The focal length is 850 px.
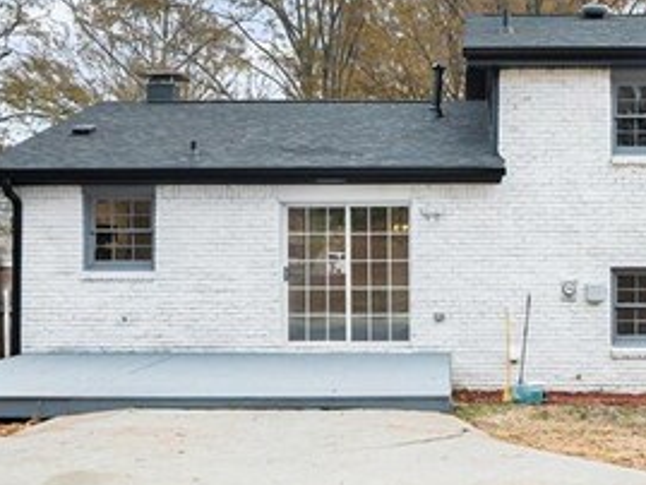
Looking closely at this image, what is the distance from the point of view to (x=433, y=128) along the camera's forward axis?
42.2 ft

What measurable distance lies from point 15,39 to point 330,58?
8.31 meters

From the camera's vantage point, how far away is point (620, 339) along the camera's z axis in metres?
11.0

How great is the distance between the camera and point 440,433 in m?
8.08

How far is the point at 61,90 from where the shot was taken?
25.5m

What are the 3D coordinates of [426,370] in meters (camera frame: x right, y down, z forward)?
(1.28, 1.57, 10.30)

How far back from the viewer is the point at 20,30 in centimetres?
2469

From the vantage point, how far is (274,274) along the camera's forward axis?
39.0 feet

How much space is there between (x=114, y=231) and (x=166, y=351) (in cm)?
180

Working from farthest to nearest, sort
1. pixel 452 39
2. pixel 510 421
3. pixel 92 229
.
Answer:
pixel 452 39 → pixel 92 229 → pixel 510 421

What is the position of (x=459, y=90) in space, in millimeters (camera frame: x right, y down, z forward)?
(4219, -4671, 25725)

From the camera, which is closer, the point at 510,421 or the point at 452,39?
the point at 510,421

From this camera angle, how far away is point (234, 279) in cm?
1195

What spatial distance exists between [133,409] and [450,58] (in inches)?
686

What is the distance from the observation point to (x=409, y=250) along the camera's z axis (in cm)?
1148

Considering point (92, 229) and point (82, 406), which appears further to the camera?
point (92, 229)

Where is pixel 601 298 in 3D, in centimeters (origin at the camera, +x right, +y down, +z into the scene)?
(372, 75, 1087)

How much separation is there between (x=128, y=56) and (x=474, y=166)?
16.9 m

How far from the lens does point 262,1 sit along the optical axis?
25314 millimetres

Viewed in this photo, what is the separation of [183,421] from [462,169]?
472cm

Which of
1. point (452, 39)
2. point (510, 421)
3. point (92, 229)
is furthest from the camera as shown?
point (452, 39)

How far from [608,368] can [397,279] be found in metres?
3.11
